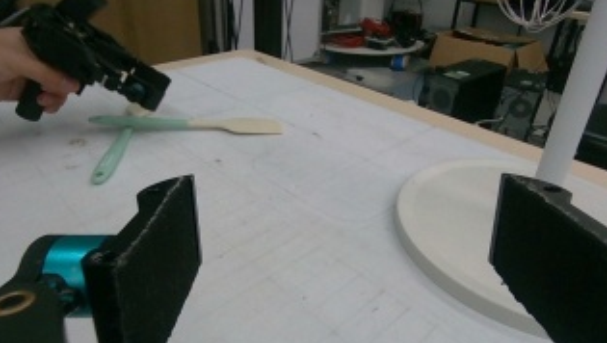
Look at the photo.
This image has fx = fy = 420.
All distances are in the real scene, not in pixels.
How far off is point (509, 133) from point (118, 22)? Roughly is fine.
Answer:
Around 171 cm.
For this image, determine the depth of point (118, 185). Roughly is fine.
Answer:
Around 37 cm.
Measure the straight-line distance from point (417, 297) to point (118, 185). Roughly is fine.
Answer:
Around 26 cm.
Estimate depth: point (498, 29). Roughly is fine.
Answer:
Around 299 cm.
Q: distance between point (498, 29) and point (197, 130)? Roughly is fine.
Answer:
Around 309 cm.
